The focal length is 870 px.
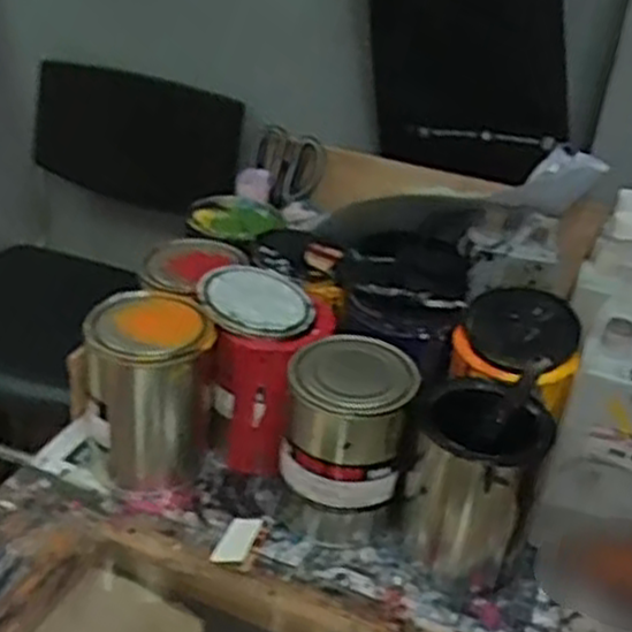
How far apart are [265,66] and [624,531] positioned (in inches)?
28.92

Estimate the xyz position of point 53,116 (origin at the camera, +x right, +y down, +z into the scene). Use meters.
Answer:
(-0.365, -0.277, 1.217)

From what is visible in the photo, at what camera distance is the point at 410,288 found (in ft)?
2.561

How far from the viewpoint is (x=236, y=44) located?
114.0 cm

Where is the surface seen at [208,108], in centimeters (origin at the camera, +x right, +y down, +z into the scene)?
(-14.8, -28.7, 120.6)

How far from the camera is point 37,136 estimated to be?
123.2cm

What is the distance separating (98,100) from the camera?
1207 mm

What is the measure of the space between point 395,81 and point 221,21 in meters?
0.255

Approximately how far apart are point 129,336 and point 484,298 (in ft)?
1.075

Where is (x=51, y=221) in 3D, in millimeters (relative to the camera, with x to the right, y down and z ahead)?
(-396, -142, 1313)

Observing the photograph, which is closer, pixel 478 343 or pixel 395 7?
pixel 478 343

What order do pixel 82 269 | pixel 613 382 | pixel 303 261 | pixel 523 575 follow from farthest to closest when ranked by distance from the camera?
pixel 82 269
pixel 303 261
pixel 523 575
pixel 613 382

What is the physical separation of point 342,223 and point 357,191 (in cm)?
16.3

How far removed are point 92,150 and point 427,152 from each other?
1.536 feet

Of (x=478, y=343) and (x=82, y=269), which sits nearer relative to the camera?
(x=478, y=343)

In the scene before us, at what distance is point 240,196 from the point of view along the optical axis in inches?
38.16

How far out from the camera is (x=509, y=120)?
101.6 centimetres

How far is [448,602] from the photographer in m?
0.699

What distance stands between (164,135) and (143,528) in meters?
0.648

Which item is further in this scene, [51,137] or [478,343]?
[51,137]

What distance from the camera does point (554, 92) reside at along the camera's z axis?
927 millimetres

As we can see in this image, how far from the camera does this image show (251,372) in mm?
754

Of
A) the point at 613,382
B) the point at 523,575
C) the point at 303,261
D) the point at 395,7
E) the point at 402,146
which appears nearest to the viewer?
the point at 613,382
